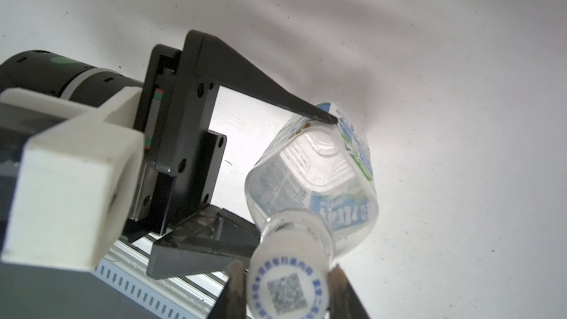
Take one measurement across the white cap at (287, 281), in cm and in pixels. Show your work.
True span: about 2.5 cm
Edges: (247, 281), (326, 281)
Span in the image = 326 - 247 = 79 px
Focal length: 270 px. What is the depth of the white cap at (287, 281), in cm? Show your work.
Distance = focal length * true span / span in the image = 270 * 2.5 / 79 = 8.5 cm
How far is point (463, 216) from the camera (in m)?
0.279
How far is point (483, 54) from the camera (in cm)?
24.1
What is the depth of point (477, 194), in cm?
27.0
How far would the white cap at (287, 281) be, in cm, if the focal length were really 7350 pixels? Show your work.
Distance = focal length * true span / span in the image = 7350 * 2.5 / 79 = 232.6 cm
